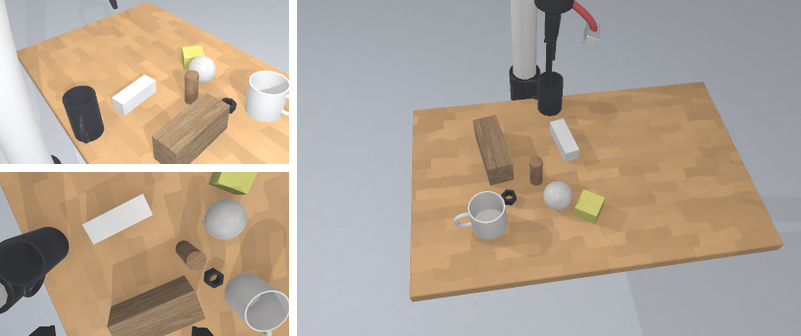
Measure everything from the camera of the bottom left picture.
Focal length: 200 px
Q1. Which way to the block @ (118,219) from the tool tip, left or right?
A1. Left

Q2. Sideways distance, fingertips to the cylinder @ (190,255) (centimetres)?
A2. Right by 8.3 centimetres

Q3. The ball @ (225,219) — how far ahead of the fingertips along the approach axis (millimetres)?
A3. 206 millimetres

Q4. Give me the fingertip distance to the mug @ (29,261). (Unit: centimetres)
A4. 28.7 centimetres

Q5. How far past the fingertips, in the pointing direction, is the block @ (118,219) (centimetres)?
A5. 22.4 centimetres

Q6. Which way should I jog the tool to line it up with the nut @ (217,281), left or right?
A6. Right

